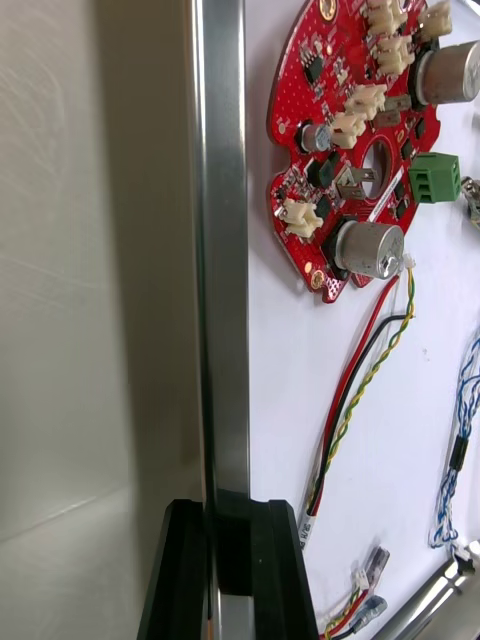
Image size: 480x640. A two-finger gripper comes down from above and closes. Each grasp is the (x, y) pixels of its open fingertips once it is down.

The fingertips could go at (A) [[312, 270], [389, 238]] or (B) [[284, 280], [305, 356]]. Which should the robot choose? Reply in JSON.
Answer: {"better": "A", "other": "misses"}

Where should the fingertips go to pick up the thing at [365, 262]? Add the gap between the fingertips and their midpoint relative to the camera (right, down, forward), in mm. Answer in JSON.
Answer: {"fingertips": [[338, 304], [371, 183]], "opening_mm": 38, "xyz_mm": [38, -23, 124]}

